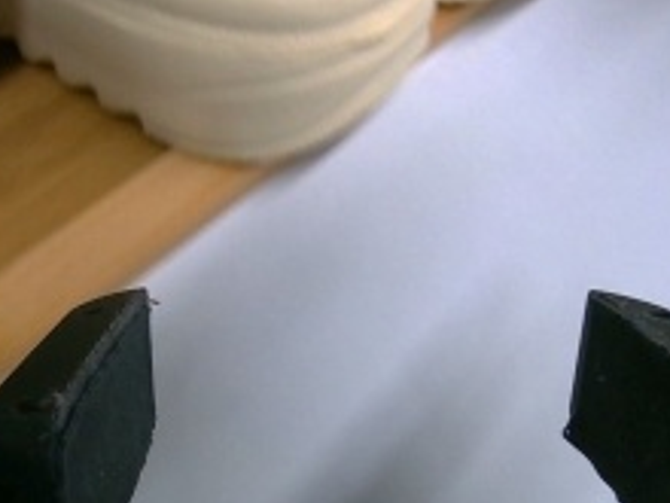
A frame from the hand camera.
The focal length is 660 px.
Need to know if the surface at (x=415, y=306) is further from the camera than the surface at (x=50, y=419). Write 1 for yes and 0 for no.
1
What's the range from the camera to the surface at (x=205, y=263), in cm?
17.1 cm
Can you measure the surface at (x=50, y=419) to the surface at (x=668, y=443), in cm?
7.1 cm
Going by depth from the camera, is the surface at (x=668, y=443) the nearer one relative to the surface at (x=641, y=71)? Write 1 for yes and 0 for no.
1
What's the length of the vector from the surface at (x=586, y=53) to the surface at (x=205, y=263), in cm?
14.3 cm
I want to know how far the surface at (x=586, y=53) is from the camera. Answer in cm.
22.3 cm
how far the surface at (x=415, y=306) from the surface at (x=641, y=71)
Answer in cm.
11.7 cm
